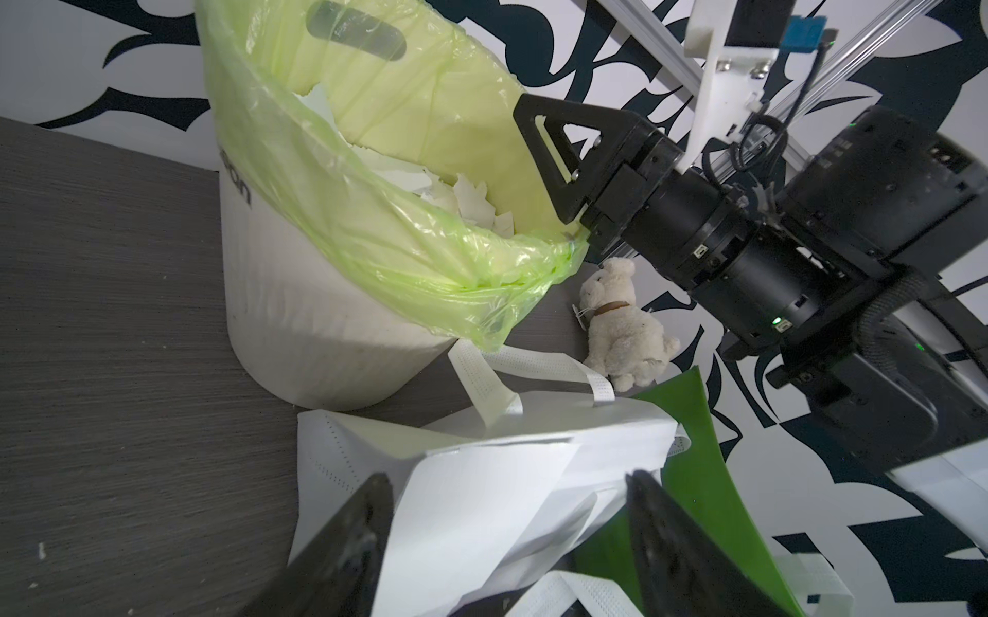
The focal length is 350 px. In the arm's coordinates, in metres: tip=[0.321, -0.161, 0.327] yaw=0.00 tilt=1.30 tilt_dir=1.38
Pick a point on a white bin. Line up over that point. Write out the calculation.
White bin: pixel (299, 330)
Spot straight below the gripper: (293, 600)
Error right in the image: about -0.072 m
Error up in the image: about 0.117 m
Image right, in the arm's axes = (cos(yaw), sin(yaw)) = (cos(0.00), sin(0.00)) = (1.000, 0.000)
Image up, in the arm's axes = (-sin(yaw), cos(yaw)) = (0.000, 1.000)
Move = error right * image right + error up * image up = -0.072 * (1.000, 0.000) + 0.117 * (0.000, 1.000) = (-0.072, 0.117) m
New position = tip + move = (0.321, -0.161) + (-0.072, 0.117) = (0.249, -0.044) m
Distance to move = sqrt((-0.072)^2 + 0.117^2) = 0.137 m
Lined up before moving (within 0.02 m)? 0.137 >= 0.02, so no
